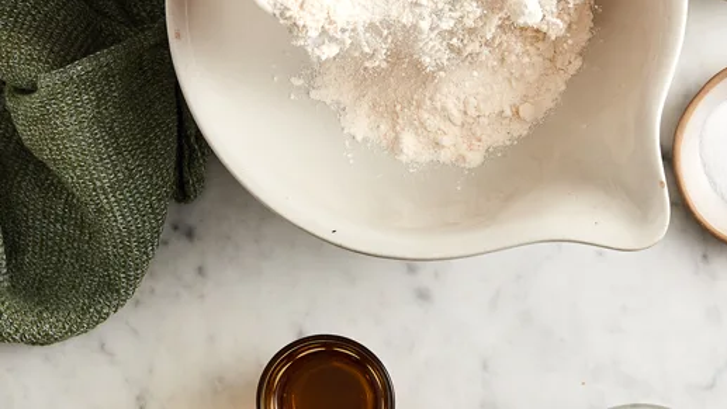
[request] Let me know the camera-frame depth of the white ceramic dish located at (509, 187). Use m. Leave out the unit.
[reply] 0.869
